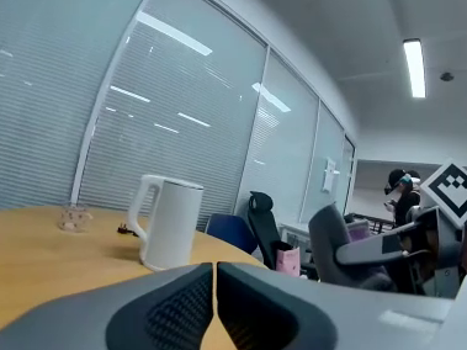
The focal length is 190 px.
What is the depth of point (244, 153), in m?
1.472
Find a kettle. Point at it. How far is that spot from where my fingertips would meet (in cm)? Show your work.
Where the fingertips would meet: at (233, 259), depth: about 11.0 cm
Kettle: at (164, 221), depth: about 47.0 cm
Ahead = object depth - fingertip depth = 47.0 - 11.0 = 36.0 cm
Right of the fingertips: about -15.5 cm
Down from the fingertips: about 7.1 cm
Total distance = sqrt(ahead^2 + right^2 + down^2) = sqrt(36.0^2 + (-15.5)^2 + 7.1^2) = 39.8 cm
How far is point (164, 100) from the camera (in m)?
1.047
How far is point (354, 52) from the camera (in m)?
2.270
